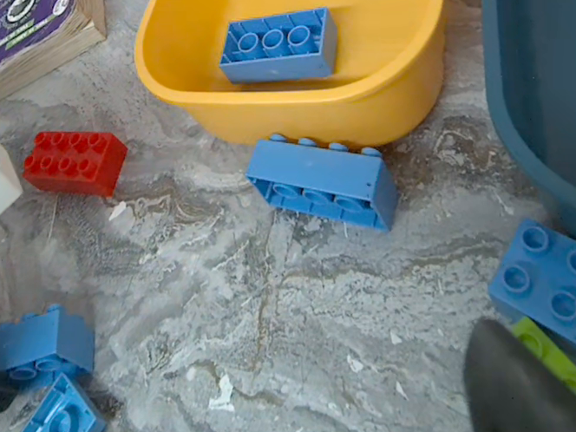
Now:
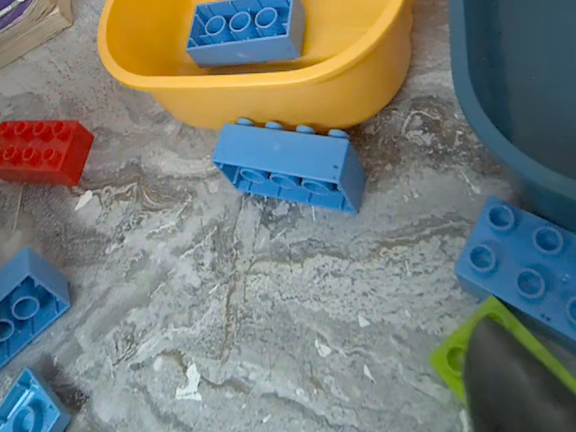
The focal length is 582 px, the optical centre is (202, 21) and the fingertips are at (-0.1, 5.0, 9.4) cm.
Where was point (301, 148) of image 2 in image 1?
[334, 166]
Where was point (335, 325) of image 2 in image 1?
[367, 341]
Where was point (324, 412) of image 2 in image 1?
[356, 427]
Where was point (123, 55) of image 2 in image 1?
[158, 70]
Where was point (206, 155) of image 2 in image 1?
[238, 170]
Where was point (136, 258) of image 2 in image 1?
[169, 270]
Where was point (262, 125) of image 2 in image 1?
[295, 141]
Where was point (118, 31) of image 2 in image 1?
[153, 47]
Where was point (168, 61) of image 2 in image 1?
[201, 76]
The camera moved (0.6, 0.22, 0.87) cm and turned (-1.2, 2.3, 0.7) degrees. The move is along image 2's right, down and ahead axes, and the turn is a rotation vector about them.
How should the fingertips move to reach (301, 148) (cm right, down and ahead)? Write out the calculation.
Same point in image 1: (334, 166)
Lens distortion: small
With the camera's turn undone = (334, 166) rotated by (1.2, -2.3, -0.7) degrees = (311, 151)
Disparity in x = 311 - 301 = 10 px
Pixels from centre = 311 - 202 = 109 px
Depth = (focal length * move right - pixels from centre * move ahead) / disparity = (582 * 0.6 - 109 * 0.87) / 10 = (349.2 - 94.83) / 10 = 254.37 / 10 = 25.4 cm
Right of the camera ~ 4.3 cm
Down from the camera ~ 5.2 cm
From the fingertips = (right, down, depth) - fingertips = (4.3, 5.2, 25.4) - (-0.1, 5.0, 9.4) = (4.4, 0.2, 16.0) cm
Between the fingers? no
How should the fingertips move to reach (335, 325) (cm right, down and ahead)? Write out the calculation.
Same point in image 1: (367, 341)
Lens distortion: small
With the camera's turn undone = (367, 341) rotated by (1.2, -2.3, -0.7) degrees = (344, 320)
Disparity in x = 344 - 335 = 9 px, too small to triangulate
Estimated depth ~ 23.8 cm
Right of the camera ~ 5.5 cm
Down from the camera ~ 11.7 cm
From the fingertips = (right, down, depth) - fingertips = (5.5, 11.7, 23.8) - (-0.1, 5.0, 9.4) = (5.6, 6.7, 14.4) cm
Between the fingers? no
